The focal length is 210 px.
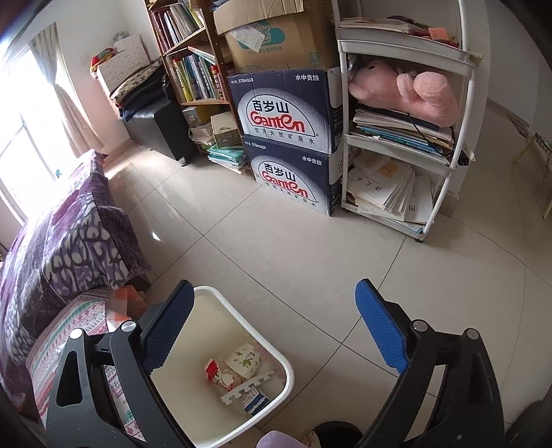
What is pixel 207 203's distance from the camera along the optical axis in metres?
0.878

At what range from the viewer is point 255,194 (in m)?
0.852

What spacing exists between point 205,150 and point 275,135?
580 millimetres

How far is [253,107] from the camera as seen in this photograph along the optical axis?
587mm

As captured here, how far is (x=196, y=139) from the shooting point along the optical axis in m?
1.009

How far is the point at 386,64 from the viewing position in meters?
0.342

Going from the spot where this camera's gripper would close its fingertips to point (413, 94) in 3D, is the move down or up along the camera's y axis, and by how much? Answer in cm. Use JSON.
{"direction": "up", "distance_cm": 30.7}

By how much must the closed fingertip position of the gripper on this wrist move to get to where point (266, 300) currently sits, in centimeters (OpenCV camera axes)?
(-2.9, 17.2, 43.3)

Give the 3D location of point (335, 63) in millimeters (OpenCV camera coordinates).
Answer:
(139, -382, 380)

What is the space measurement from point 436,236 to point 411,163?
12.82 inches

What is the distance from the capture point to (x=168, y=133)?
3.126 ft

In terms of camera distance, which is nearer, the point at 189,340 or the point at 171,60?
the point at 189,340

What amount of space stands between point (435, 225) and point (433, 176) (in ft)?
0.562

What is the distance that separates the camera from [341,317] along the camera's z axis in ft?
1.612

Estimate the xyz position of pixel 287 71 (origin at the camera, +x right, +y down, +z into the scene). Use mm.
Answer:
(27, -375, 421)

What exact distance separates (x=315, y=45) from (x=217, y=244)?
0.668 meters

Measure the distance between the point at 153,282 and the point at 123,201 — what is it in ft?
2.516

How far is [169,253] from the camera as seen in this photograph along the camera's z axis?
0.734 metres

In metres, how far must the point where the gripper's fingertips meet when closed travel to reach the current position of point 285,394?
0.183

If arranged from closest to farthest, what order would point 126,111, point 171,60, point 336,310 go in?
point 336,310, point 171,60, point 126,111

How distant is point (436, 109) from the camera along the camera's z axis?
28.8 cm

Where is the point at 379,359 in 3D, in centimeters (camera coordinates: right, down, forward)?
(25.2, 32.8, 39.7)

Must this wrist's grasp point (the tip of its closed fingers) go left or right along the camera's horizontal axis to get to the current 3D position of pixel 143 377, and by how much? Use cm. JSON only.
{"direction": "left", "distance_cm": 4.2}

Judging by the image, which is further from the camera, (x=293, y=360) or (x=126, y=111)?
(x=126, y=111)

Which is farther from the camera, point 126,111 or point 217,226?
point 126,111

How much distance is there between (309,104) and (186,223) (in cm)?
64.8

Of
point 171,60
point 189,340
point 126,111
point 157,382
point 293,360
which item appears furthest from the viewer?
point 126,111
